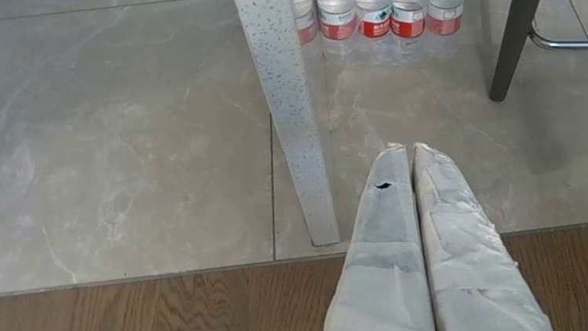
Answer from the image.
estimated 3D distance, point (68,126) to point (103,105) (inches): 2.7
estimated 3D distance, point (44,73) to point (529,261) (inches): 36.8
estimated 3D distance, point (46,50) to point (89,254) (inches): 18.9
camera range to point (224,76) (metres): 0.979
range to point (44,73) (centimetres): 104.6
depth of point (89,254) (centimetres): 81.6
